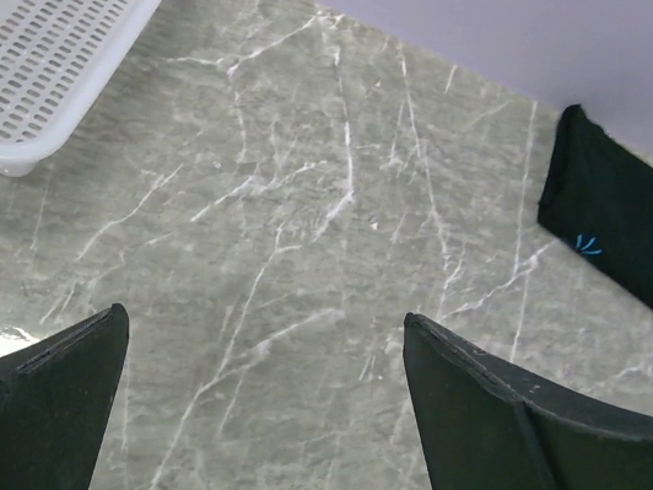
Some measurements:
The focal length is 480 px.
The basket at 7,52 appears at a camera distance of 16.3 inches.
With the gripper as reference, the basket at 7,52 sits to the left.
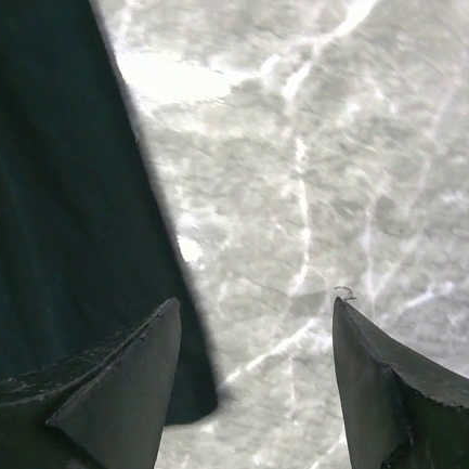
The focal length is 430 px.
The dark cloth at 46,255 appears at a camera distance of 10.2 inches.
With the gripper as reference, the dark cloth at 46,255 sits to the left.
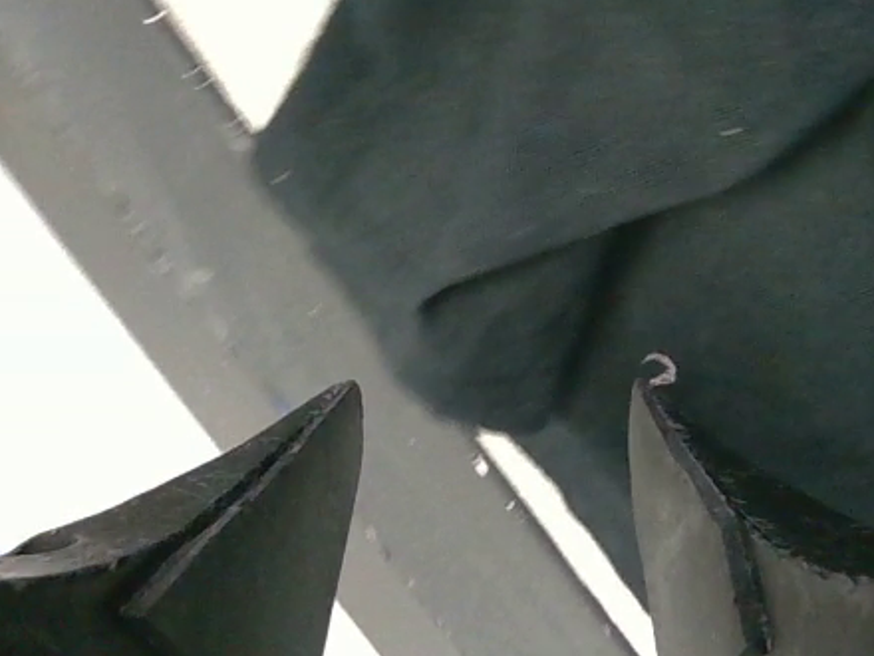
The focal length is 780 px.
The dark cloth at 767,110 appears at a camera distance of 4.3 inches.
With the gripper as reference, the dark cloth at 767,110 sits to the right.
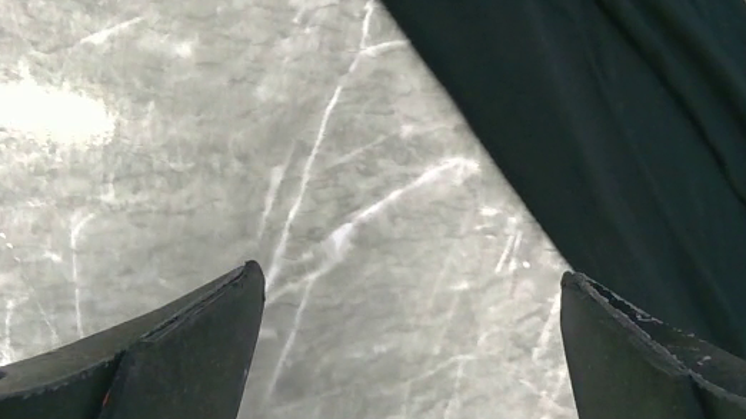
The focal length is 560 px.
The dark cloth at 569,0 appears at a camera distance of 13.4 inches.
With the gripper as reference, the dark cloth at 569,0 sits to the right.
